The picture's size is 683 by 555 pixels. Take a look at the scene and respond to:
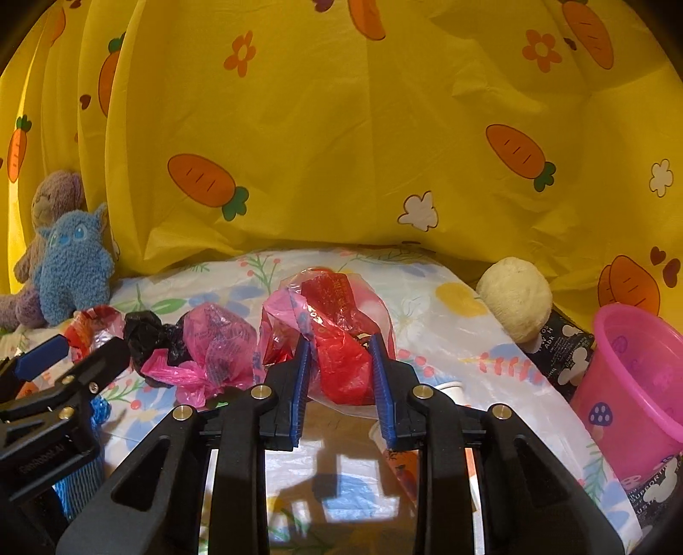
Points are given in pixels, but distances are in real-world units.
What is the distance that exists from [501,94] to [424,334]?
1.397 ft

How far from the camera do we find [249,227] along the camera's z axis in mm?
426

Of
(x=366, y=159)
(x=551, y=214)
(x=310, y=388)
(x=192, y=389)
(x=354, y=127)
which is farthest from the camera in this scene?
(x=551, y=214)

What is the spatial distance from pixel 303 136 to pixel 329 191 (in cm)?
8.6

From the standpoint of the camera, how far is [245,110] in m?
0.321

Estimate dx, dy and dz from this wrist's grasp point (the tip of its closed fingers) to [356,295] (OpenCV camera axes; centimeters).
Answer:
(0.8, -2.8, 1.3)

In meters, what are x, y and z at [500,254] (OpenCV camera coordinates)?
(0.305, -0.048, 0.431)

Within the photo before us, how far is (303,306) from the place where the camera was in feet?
0.398

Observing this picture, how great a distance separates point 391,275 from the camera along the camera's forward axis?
369mm

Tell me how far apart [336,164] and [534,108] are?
0.387 metres

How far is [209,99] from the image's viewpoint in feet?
1.051

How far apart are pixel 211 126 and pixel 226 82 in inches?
3.12

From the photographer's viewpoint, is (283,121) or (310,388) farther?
(283,121)

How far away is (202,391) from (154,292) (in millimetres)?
267

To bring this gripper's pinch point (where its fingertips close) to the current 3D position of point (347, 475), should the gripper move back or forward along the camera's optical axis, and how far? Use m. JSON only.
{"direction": "forward", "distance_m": 0.021}

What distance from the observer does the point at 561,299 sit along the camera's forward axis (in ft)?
1.378

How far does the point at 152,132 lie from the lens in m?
0.298

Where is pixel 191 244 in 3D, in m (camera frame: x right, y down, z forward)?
(-0.254, -0.059, 0.400)

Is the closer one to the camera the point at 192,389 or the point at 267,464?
the point at 267,464

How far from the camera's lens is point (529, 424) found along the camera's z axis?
0.162 metres

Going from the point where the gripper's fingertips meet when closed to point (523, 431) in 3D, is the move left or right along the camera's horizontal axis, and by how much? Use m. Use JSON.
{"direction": "right", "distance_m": 0.053}

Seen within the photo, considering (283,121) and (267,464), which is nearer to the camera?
(267,464)

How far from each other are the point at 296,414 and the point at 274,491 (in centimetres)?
12.7

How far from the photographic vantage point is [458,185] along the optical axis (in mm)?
371

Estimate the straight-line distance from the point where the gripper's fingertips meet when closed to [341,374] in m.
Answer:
0.023

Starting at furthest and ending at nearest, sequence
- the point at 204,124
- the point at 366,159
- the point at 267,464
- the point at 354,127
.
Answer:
the point at 204,124
the point at 366,159
the point at 354,127
the point at 267,464

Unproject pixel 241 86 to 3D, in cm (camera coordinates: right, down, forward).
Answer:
(-15.1, -29.8, 30.7)
